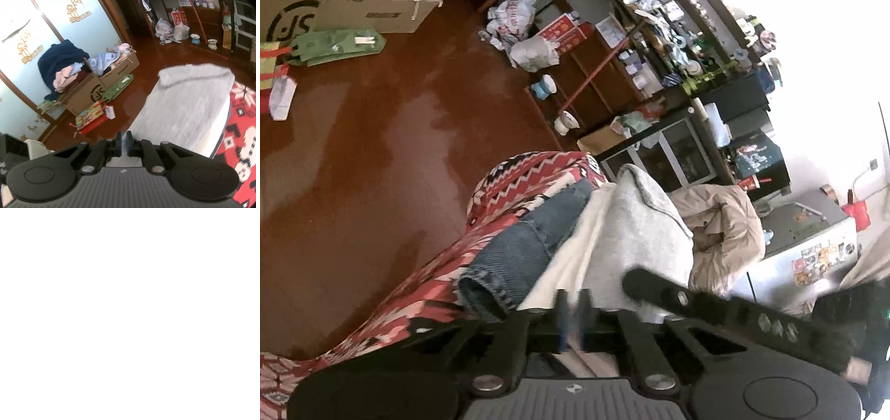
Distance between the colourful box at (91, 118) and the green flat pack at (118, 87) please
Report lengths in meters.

In the real scene, the colourful box at (91, 118) and the green flat pack at (118, 87) are separated by 0.402 meters, point to point.

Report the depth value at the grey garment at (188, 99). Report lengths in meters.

The depth of the grey garment at (188, 99) is 0.152 meters.

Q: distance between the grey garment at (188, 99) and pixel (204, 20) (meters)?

The distance of the grey garment at (188, 99) from pixel (204, 20) is about 1.492 meters.

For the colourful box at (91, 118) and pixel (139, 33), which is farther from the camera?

Of the colourful box at (91, 118) and pixel (139, 33), the more remote from the camera is pixel (139, 33).

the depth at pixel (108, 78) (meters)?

The scene depth at pixel (108, 78) is 1.144 meters.

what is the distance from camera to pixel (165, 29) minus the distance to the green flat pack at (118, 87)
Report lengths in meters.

The distance from the camera to pixel (165, 29) minus the distance to the green flat pack at (118, 87) comes out to 0.299 meters.

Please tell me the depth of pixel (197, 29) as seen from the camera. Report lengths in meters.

The distance between the lens and pixel (197, 29) is 1.087 meters.

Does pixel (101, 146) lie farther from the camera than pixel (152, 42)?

no

